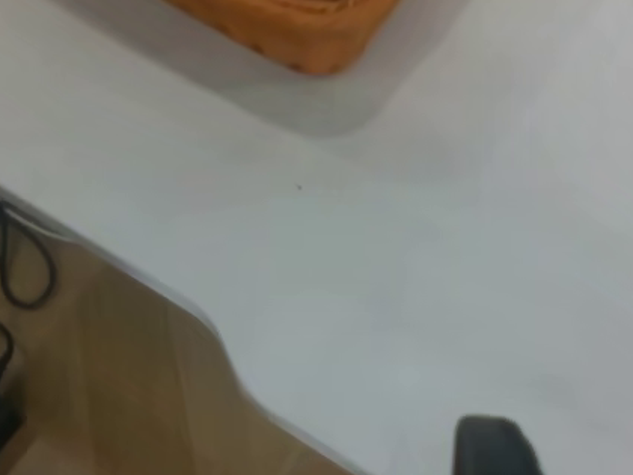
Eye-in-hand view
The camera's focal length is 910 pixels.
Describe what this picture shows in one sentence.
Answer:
A slightly blurry view looks down on a white tabletop with a curved edge, with part of an orange-brown basket at the top, a dark gripper tip at the bottom, and black cables near the brown floor on the left.
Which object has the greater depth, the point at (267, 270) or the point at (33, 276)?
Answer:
the point at (33, 276)
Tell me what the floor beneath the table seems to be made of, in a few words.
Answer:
Wood or wood-look flooring
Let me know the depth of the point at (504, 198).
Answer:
0.480 m
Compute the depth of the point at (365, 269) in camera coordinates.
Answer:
0.459 m
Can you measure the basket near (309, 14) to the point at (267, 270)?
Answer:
0.126 m
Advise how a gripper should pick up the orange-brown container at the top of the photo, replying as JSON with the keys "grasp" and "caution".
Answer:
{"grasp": "Move so the whole container is in view, then pinch its rim or side wall from above", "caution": "Grip gently and keep it level in case there is something inside"}
